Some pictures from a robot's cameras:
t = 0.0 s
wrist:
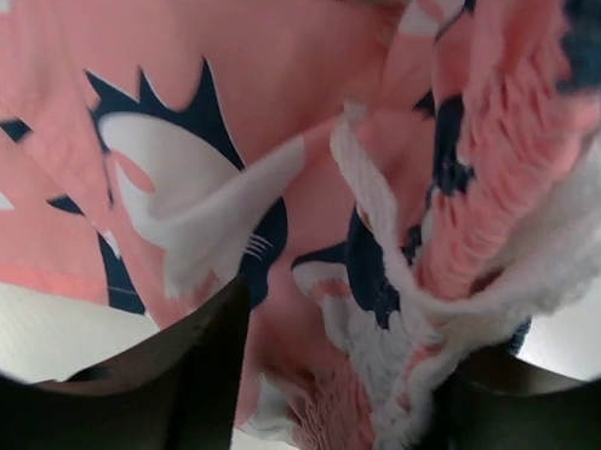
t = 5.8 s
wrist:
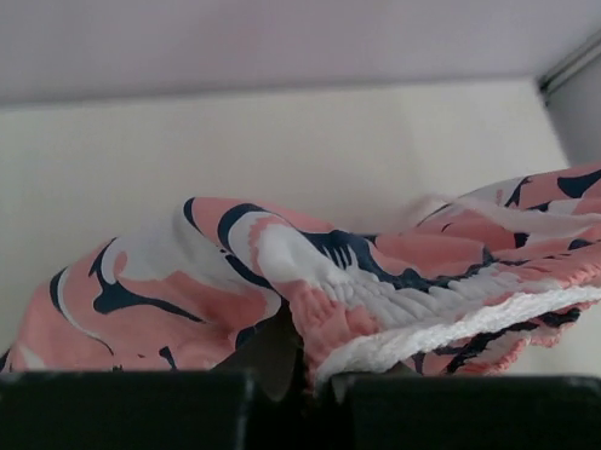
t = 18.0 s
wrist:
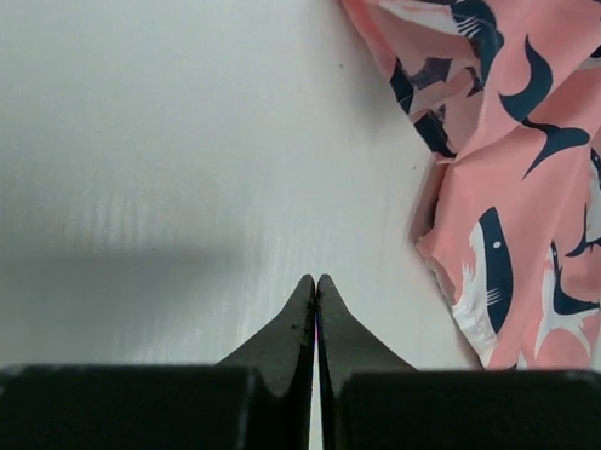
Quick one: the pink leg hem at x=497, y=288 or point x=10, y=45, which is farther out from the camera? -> Ranking point x=10, y=45 and the pink leg hem at x=497, y=288 by depth, the farther comes out as the pink leg hem at x=497, y=288.
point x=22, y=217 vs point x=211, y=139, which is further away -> Ranking point x=22, y=217 and point x=211, y=139 by depth, the farther comes out as point x=211, y=139.
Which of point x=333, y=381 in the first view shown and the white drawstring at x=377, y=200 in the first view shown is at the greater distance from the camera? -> Of point x=333, y=381 in the first view shown and the white drawstring at x=377, y=200 in the first view shown, the one farther from the camera is point x=333, y=381 in the first view shown.
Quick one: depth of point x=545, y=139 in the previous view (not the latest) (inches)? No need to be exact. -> The depth of point x=545, y=139 in the previous view (not the latest) is 31 inches.
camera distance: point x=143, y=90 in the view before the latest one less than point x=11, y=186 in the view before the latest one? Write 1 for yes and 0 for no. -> 0
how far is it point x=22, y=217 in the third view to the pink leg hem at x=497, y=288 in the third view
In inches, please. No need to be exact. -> In the real scene, point x=22, y=217 in the third view and the pink leg hem at x=497, y=288 in the third view are separated by 10 inches, point to point.
